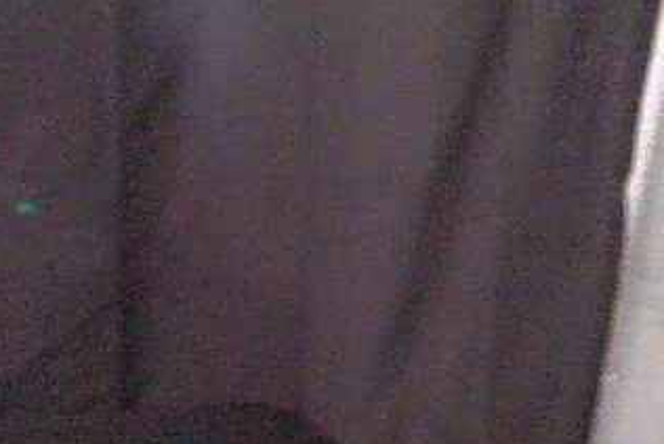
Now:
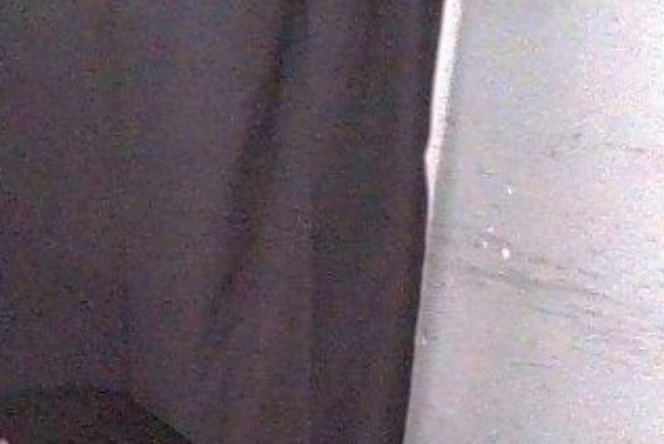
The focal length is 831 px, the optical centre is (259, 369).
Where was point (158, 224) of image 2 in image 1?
[341, 246]
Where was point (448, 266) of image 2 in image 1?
[645, 302]
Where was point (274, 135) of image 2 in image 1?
[465, 160]
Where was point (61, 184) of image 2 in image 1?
[250, 204]
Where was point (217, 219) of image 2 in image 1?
[401, 244]
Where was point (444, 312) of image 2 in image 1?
[636, 349]
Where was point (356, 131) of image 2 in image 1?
[552, 157]
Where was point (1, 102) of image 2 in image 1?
[199, 124]
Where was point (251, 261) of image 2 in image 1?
[432, 287]
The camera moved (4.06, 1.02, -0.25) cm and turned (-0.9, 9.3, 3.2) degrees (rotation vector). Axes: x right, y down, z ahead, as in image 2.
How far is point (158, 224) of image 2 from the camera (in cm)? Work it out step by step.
Same point in image 1: (341, 246)
Lens distortion: small
With the camera's turn undone = (341, 246) rotated by (0.9, -9.3, -3.2) degrees = (199, 232)
Shift in x = 199 - 158 = 41 px
Pixels from centre = 199 - 259 = -60 px
Depth = (focal length * move right - pixels from centre * move ahead) / shift = (831 * 4.06 - (-60) * (-0.25)) / 41 = (3373.86 - 15) / 41 = 3358.86 / 41 = 81.9 cm
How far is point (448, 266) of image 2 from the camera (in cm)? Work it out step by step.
Same point in image 1: (645, 302)
Lens distortion: small
With the camera's turn undone = (645, 302) rotated by (0.9, -9.3, -3.2) degrees = (487, 276)
Shift in x = 487 - 448 = 39 px
Pixels from centre = 487 - 259 = 228 px
Depth = (focal length * move right - pixels from centre * move ahead) / shift = (831 * 4.06 - 228 * (-0.25)) / 39 = (3373.86 - (-57)) / 39 = 3430.86 / 39 = 88.0 cm
